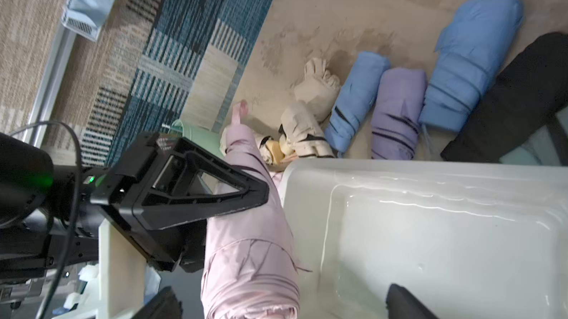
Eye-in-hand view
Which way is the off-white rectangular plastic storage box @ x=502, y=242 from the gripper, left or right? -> Easy: right.
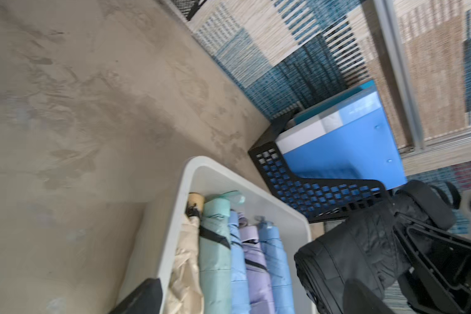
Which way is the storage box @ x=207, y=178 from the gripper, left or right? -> Easy: left.
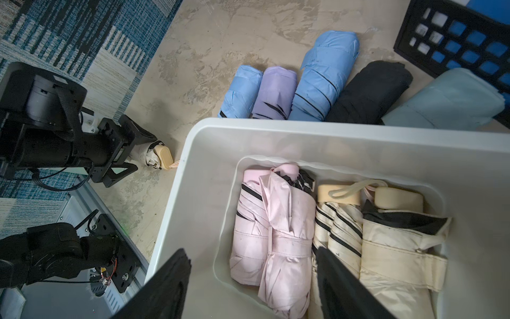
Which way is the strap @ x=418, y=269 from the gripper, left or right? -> Easy: right.
